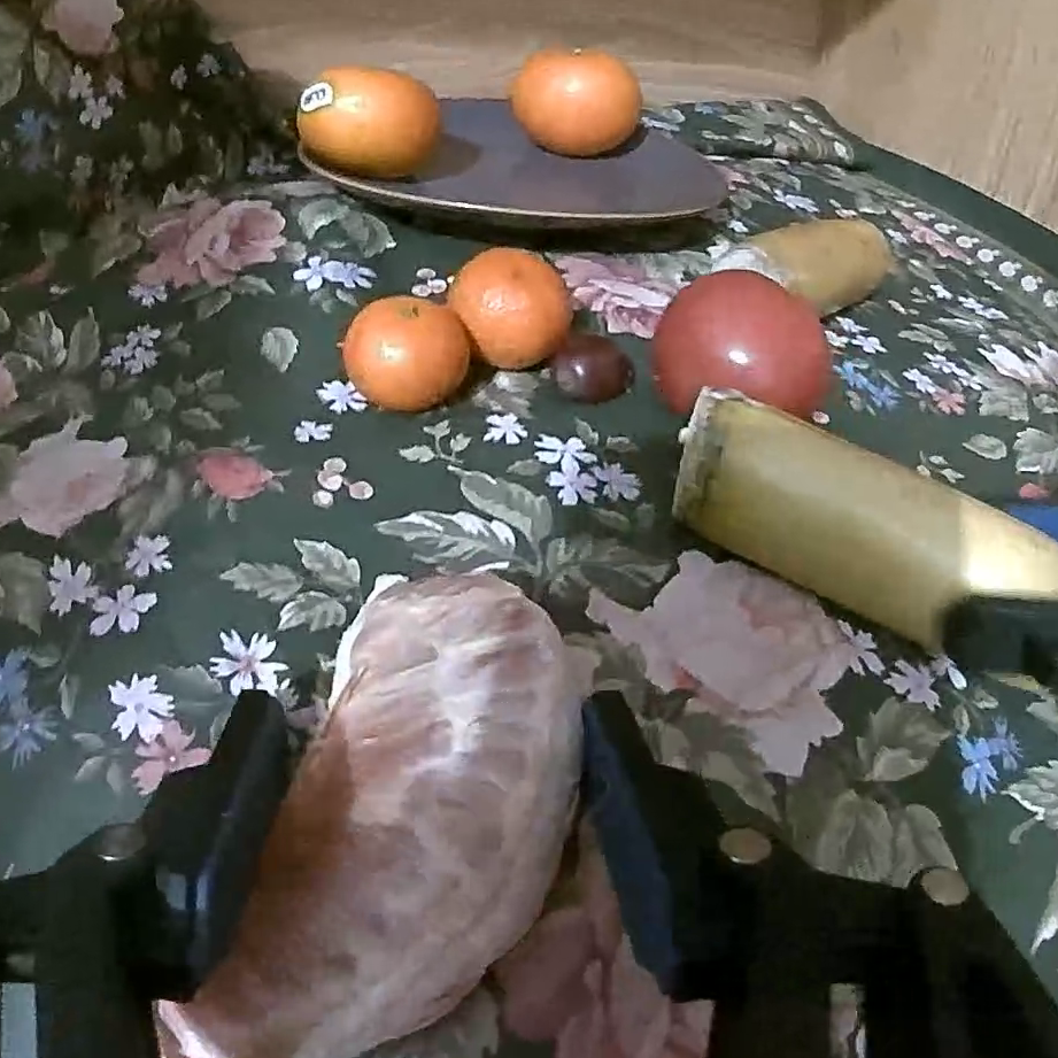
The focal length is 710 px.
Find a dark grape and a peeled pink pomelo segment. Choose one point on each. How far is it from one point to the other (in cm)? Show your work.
Dark grape: pixel (592, 368), depth ~ 19.2 cm
Peeled pink pomelo segment: pixel (421, 800), depth ~ 9.9 cm
Difference in the image plane ~ 9.7 cm
Depth difference = 19.2 - 9.9 = 9.3 cm
Distance = sqrt(difference in the image plane**2 + depth difference**2) = sqrt(9.7**2 + 9.3**2) = 13.4 cm
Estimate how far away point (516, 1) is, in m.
0.334
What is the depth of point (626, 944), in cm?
10.1
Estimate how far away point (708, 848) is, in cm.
7.4
